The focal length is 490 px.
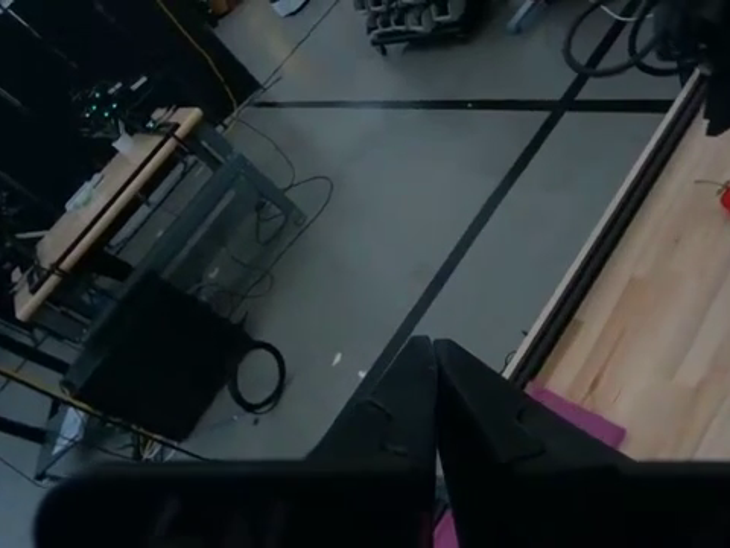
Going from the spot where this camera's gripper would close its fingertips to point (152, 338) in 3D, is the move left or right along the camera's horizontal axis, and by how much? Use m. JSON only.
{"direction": "left", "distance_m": 0.954}

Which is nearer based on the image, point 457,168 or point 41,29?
point 457,168

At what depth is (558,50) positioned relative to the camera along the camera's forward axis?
243.9cm

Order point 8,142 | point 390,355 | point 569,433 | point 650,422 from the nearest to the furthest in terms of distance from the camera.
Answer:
point 569,433 → point 650,422 → point 390,355 → point 8,142

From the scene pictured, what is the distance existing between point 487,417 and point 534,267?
181.0cm

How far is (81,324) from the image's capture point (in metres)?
2.446

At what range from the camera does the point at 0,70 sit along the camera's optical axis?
137.76 inches

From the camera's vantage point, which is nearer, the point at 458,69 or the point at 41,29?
the point at 458,69

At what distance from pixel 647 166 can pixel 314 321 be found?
6.044ft

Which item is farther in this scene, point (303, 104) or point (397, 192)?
point (303, 104)

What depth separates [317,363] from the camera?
2.169 metres

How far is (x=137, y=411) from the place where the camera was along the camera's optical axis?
7.261 feet

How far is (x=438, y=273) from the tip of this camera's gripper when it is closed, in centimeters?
196.1

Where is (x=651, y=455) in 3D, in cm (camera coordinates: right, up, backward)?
(28.5, -18.1, -47.1)

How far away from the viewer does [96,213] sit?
7.627 ft

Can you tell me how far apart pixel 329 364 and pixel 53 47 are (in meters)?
3.324

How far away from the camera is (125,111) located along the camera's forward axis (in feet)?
8.620

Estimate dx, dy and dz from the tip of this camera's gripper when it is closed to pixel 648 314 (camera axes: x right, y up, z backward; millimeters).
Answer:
(314, -27, -445)

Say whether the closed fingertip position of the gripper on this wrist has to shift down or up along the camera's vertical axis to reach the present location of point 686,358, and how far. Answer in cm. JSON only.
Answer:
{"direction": "down", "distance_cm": 6.9}

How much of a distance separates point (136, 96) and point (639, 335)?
274.5 centimetres

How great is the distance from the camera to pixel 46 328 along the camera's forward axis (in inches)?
93.73

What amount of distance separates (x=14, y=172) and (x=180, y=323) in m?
2.361

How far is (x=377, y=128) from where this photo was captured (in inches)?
120.73

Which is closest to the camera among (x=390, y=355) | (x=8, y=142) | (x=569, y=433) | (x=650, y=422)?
(x=569, y=433)

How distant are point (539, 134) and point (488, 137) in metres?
0.271

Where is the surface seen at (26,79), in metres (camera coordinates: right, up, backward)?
(-2.415, 1.386, -3.604)

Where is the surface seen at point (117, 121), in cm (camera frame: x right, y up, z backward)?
(-130.8, 81.1, -266.0)
